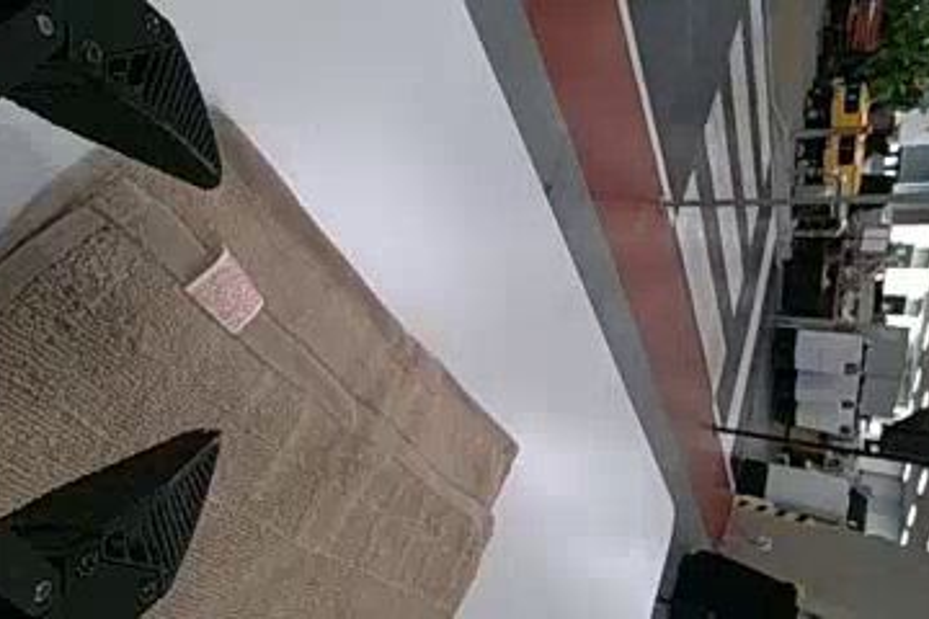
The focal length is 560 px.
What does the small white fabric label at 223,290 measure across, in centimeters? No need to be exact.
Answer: 3 centimetres.
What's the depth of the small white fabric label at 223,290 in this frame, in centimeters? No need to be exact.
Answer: 22 centimetres.
